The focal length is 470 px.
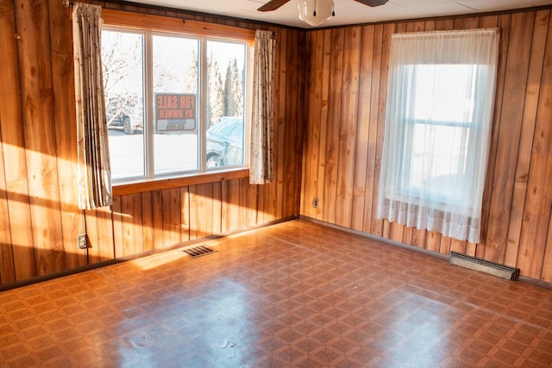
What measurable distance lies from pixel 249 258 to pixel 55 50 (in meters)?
2.52

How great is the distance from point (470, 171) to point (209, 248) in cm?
269

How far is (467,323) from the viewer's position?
3.53m

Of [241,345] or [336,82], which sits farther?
[336,82]

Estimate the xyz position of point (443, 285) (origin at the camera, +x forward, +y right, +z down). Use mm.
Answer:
(4195, 1491, 904)

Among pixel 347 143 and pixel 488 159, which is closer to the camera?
pixel 488 159

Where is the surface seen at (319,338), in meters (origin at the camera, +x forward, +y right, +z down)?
(3.25, 0.30, 1.06)

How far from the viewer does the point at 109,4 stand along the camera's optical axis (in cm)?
401

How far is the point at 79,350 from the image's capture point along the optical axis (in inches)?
119

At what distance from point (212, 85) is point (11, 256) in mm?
2478

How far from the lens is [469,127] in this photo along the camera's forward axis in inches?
171

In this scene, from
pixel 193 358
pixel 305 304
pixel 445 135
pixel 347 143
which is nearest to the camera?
pixel 193 358

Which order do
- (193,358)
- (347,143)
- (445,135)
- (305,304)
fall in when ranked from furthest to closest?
(347,143)
(445,135)
(305,304)
(193,358)

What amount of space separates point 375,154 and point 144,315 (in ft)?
9.90

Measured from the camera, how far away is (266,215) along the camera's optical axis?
227 inches

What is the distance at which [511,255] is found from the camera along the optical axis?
171 inches

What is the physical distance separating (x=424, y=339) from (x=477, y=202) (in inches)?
65.8

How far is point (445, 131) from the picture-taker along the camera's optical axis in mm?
4531

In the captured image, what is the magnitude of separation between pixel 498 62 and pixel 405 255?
2.07m

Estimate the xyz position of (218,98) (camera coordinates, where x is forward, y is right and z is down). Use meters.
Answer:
(5.06, -0.61, -0.92)

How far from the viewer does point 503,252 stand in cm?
441

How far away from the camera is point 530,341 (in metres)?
3.30

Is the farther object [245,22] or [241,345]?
[245,22]
